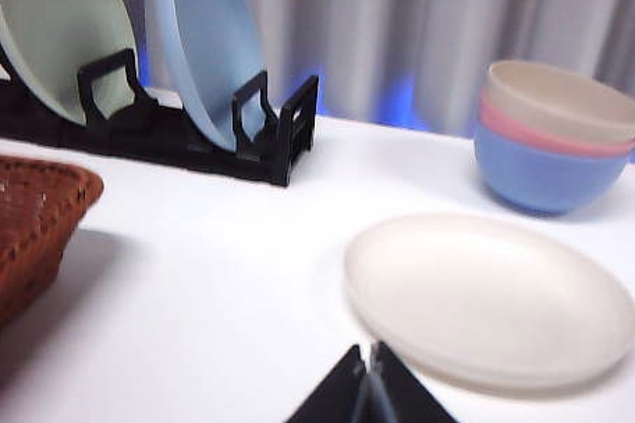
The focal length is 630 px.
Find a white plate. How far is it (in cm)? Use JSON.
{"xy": [483, 301], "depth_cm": 44.6}
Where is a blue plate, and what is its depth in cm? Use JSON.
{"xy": [208, 27], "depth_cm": 60.2}
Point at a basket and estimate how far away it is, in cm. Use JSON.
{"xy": [18, 206], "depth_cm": 40.6}
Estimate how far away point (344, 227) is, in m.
0.526
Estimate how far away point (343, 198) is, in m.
0.576
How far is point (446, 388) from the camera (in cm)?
36.5
